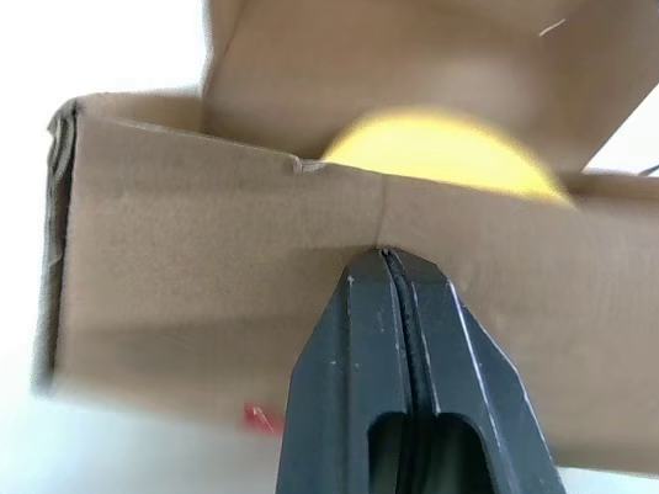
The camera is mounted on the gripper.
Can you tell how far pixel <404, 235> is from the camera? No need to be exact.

10 cm

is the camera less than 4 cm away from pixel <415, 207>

no

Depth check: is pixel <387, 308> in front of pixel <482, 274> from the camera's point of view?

yes

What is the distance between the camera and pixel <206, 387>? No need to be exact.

10 cm

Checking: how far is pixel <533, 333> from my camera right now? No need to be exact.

10 cm

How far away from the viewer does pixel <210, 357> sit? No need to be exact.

10 cm

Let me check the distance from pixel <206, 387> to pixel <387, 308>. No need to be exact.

5 cm

